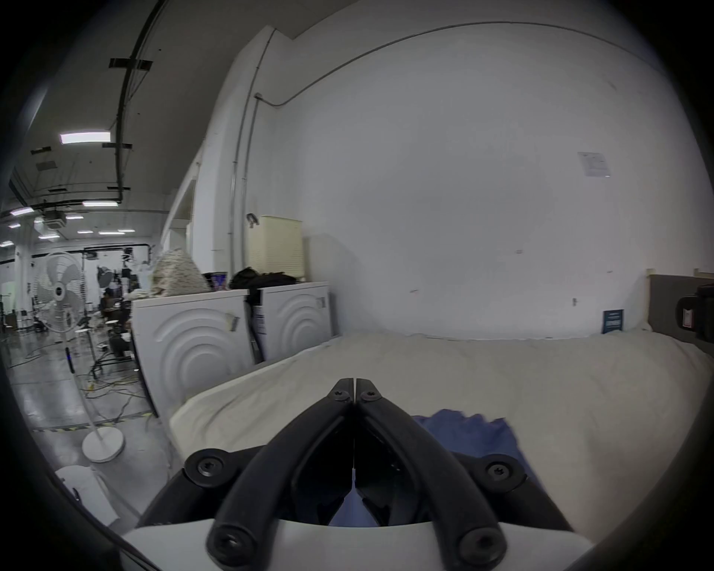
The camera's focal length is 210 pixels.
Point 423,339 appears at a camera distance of 1.1m.
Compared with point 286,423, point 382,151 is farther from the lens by 0.9m.
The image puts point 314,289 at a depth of 1.4m.
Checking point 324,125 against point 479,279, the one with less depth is point 479,279.
